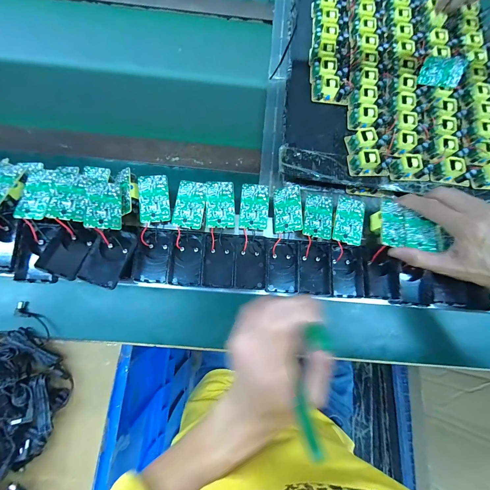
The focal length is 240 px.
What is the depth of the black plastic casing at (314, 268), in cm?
34.1
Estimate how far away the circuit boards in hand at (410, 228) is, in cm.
32.1
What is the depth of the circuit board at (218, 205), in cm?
32.2
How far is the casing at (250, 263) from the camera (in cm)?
33.8
